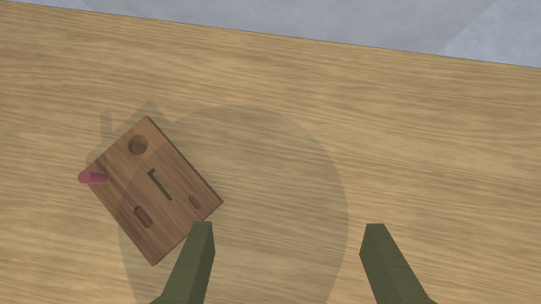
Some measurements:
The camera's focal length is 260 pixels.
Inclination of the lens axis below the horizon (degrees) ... 82
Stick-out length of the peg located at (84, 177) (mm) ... 22
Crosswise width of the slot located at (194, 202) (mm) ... 6
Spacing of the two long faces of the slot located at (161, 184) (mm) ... 8
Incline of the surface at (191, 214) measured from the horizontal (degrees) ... 0
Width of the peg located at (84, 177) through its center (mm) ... 12
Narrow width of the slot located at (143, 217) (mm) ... 9
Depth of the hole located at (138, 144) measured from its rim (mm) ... 7
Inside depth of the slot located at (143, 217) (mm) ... 7
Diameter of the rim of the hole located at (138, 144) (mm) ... 21
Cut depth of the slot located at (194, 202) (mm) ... 5
